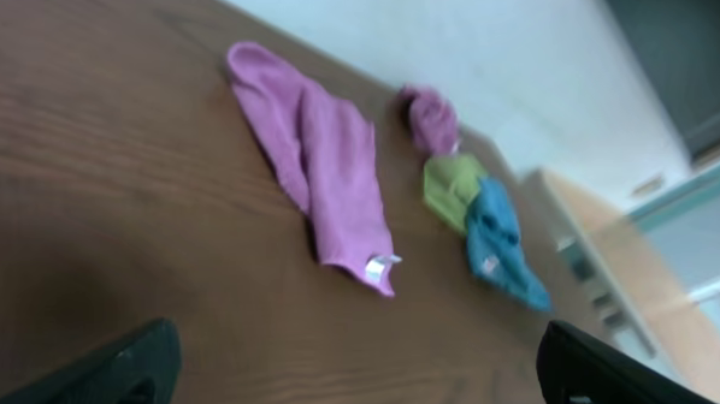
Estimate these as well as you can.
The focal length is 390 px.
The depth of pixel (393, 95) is 0.76 m.
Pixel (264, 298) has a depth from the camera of 0.31 m.
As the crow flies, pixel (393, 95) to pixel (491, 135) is 0.45 m.
